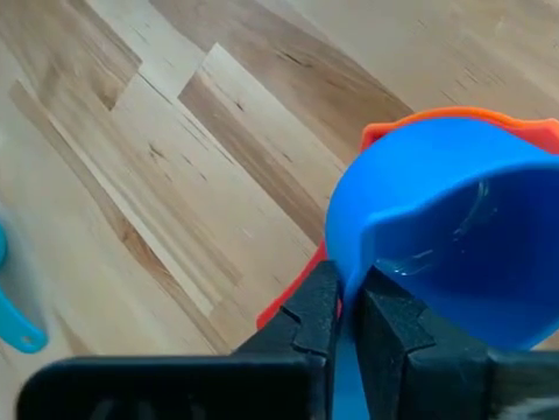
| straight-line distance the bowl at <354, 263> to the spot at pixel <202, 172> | 7 in |
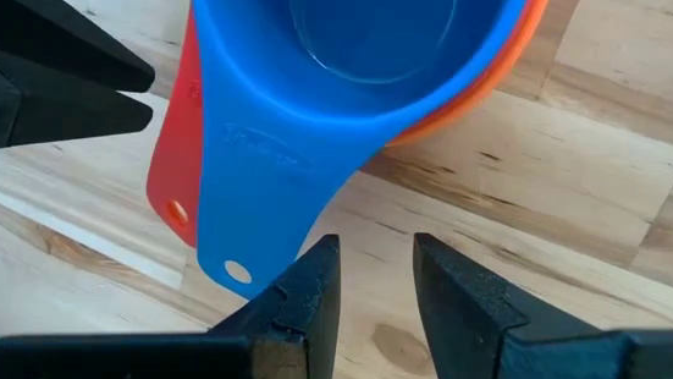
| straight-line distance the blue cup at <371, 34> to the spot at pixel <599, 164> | 3 in |
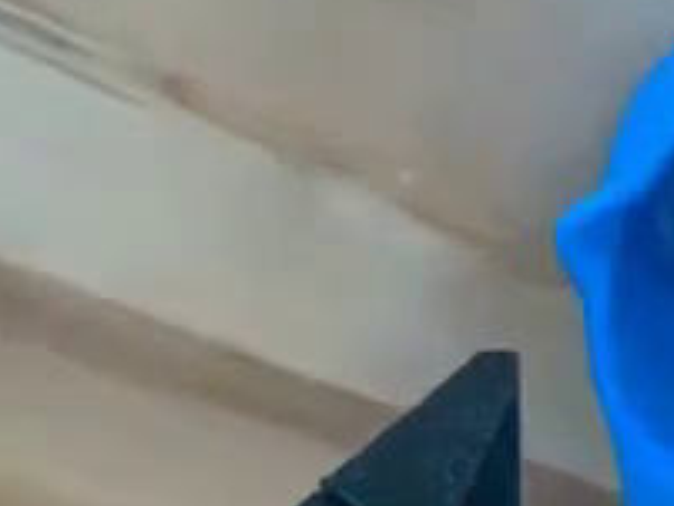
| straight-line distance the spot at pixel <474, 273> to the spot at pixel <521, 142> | 1 in |
